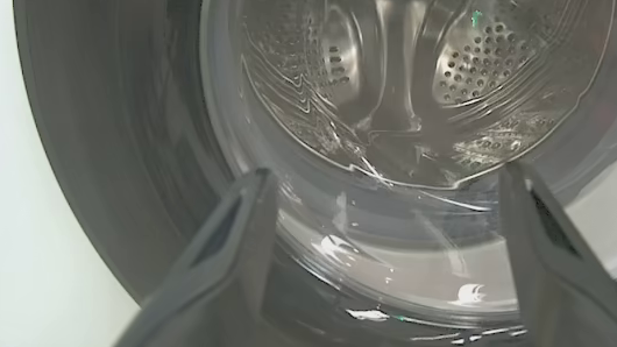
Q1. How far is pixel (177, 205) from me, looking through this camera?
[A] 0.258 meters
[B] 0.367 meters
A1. B

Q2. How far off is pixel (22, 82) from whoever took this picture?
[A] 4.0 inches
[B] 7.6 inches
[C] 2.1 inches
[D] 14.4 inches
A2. D

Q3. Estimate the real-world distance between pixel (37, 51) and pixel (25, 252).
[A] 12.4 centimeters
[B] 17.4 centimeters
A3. B

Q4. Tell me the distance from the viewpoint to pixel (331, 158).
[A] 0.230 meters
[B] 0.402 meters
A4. B

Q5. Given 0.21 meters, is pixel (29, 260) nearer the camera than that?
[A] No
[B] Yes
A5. A

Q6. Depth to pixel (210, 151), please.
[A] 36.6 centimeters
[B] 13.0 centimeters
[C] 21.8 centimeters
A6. A

